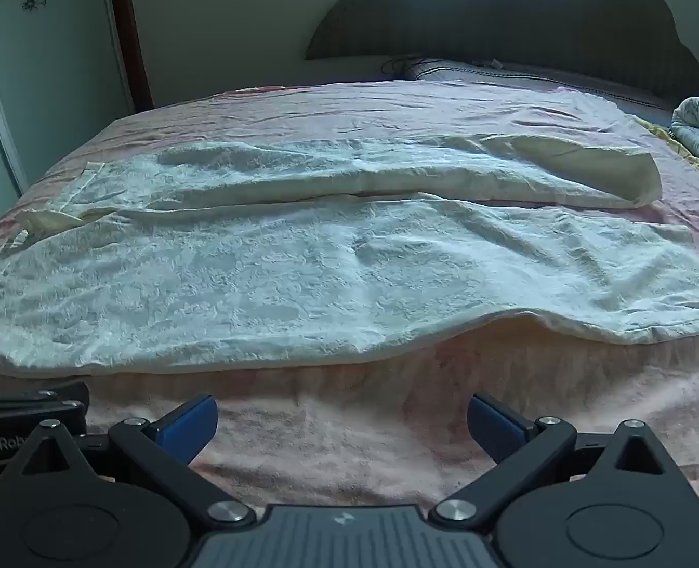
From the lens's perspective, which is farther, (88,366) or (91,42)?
(91,42)

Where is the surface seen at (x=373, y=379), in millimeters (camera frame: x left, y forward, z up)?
(-15, 240, -61)

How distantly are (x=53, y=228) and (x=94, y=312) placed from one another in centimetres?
22.3

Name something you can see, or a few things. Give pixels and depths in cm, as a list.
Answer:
- dark headboard (503, 15): 118.5 cm

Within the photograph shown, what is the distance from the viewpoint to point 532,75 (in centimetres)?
115.2

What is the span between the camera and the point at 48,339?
0.857 feet

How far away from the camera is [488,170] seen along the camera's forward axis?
40.9 centimetres

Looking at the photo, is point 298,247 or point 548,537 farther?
point 298,247

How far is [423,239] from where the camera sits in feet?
1.12

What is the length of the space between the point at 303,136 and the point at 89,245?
0.34 m

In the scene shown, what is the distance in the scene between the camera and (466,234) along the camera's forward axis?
0.35m

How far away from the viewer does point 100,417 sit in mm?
213

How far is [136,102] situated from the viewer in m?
1.40

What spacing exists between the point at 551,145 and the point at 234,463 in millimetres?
529

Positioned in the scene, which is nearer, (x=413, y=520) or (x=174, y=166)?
(x=413, y=520)

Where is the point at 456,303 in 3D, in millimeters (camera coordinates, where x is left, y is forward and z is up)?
(-71, 251, -13)

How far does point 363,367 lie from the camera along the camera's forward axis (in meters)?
0.25

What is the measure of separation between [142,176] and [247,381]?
408mm
